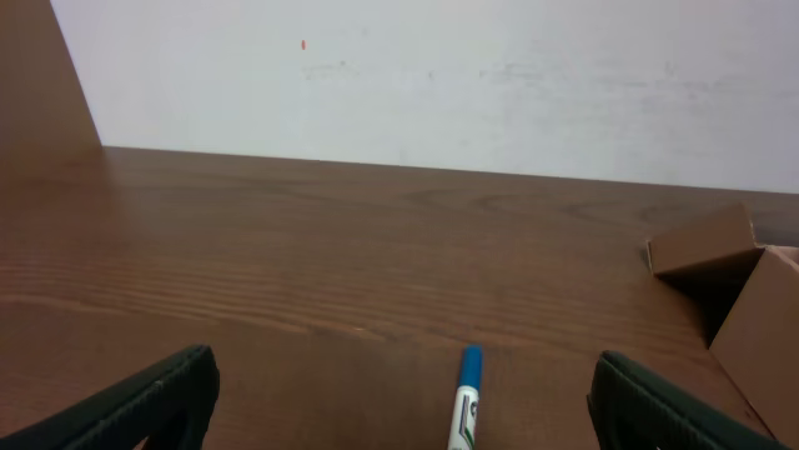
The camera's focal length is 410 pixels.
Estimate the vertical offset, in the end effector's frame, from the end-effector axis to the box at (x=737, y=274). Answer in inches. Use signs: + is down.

4.2

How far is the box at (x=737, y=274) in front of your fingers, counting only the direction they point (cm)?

20.7

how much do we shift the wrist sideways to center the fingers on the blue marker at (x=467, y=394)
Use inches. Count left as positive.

-1.7

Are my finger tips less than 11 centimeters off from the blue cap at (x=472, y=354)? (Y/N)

N

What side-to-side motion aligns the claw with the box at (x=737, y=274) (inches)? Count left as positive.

-10.8

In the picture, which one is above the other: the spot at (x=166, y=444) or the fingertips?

the fingertips

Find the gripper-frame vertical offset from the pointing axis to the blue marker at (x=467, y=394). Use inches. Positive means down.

5.8

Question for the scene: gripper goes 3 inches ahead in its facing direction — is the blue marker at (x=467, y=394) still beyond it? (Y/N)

Y

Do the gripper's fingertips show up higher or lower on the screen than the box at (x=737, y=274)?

lower

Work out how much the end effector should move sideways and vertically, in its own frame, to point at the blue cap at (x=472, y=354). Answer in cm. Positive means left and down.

[-5.3, 14.9]

